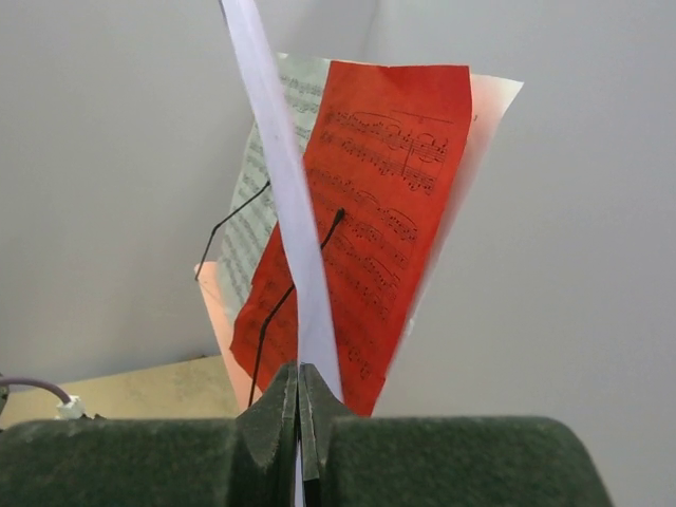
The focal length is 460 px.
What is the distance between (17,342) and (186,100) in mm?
571

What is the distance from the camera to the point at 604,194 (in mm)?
624

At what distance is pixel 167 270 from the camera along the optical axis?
0.973 metres

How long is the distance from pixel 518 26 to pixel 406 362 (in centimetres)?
60.6

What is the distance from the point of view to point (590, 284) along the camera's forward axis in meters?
0.644

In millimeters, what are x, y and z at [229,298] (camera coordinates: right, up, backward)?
(-126, -52, -522)

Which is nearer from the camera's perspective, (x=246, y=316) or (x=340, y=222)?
(x=340, y=222)

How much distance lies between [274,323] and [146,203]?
59.6cm

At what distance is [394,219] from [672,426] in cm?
52.3

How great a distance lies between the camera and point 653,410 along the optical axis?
593 millimetres

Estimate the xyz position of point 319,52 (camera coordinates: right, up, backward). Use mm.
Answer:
(-38, 397, -907)

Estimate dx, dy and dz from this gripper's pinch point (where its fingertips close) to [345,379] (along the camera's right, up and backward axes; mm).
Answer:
(18, -46, -160)

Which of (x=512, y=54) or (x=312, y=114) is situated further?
(x=512, y=54)

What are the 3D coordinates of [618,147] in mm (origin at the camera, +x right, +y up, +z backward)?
(357, 135, -610)

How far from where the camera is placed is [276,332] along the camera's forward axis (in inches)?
15.48

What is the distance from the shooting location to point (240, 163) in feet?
3.140

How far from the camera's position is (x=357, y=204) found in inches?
12.98

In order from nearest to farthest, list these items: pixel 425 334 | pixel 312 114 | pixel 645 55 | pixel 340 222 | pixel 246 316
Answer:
pixel 340 222
pixel 312 114
pixel 246 316
pixel 645 55
pixel 425 334

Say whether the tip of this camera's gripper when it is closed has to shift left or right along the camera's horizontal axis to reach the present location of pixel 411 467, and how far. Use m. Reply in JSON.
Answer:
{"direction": "right", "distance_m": 0.019}

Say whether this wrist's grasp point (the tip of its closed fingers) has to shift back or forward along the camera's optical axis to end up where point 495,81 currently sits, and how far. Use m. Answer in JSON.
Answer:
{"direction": "forward", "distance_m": 0.099}

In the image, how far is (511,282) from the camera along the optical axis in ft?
2.397

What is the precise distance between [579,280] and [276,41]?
2.149 ft

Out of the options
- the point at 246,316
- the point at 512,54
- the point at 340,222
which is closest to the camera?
the point at 340,222

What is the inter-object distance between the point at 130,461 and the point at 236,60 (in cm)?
91.8

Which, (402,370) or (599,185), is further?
(402,370)

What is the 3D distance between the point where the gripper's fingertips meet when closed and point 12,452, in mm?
117

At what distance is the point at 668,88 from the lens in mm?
572
